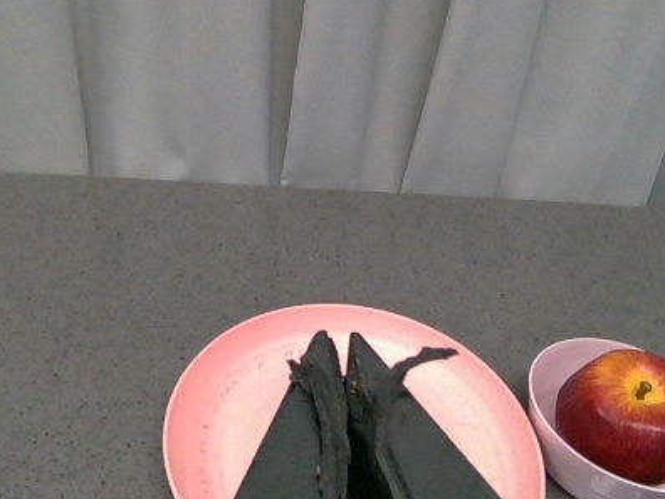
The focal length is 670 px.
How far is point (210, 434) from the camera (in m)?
0.42
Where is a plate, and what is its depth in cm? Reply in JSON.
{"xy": [227, 393], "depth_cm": 45.0}
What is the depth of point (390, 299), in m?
0.56
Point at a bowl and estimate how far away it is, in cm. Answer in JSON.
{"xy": [600, 489], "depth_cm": 38.6}
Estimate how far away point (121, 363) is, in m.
0.48
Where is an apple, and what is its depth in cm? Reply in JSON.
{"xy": [630, 410], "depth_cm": 38.1}
